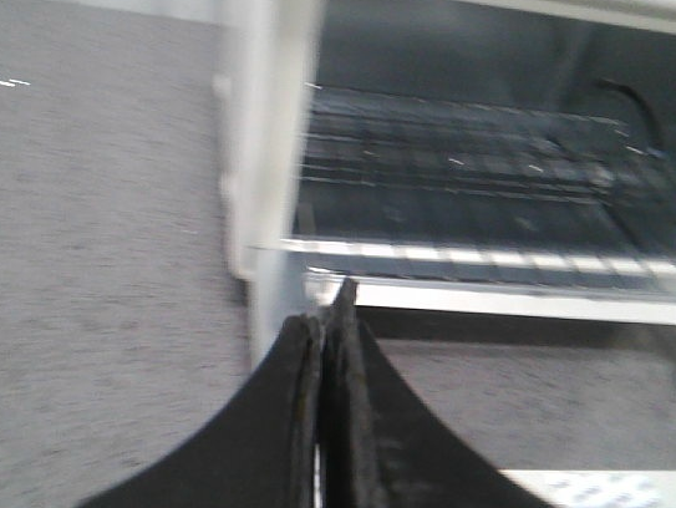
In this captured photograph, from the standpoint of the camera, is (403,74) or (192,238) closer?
(192,238)

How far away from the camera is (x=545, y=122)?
0.522 meters

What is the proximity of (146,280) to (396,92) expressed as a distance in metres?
0.264

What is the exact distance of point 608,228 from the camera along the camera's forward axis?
17.03 inches

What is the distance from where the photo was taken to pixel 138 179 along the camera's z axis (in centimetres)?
42.0

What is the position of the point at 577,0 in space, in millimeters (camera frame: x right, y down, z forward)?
(99, -105, 251)

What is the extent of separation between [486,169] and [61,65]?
1.202 ft

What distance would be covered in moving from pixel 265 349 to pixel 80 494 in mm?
94

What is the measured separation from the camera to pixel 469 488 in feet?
0.217

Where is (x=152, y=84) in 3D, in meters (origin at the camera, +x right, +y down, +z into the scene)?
(-0.161, -0.148, 0.524)

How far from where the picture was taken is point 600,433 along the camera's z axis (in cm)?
33.3

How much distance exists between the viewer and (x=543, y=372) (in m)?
0.358

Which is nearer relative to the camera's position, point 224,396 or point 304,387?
point 304,387

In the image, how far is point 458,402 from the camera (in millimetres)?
328

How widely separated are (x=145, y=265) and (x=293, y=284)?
10.2 centimetres

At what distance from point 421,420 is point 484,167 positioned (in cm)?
40.1

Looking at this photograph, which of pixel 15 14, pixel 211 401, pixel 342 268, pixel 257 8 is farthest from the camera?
pixel 15 14

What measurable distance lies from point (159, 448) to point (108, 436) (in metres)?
0.023

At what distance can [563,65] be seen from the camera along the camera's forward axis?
0.522 meters

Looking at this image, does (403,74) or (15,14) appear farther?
(15,14)

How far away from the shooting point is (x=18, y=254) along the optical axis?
0.346 metres

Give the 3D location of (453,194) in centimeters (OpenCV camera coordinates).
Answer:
(8.1, -4.1, 42.6)

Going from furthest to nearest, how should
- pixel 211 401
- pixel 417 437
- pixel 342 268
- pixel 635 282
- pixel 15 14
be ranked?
1. pixel 15 14
2. pixel 635 282
3. pixel 342 268
4. pixel 211 401
5. pixel 417 437
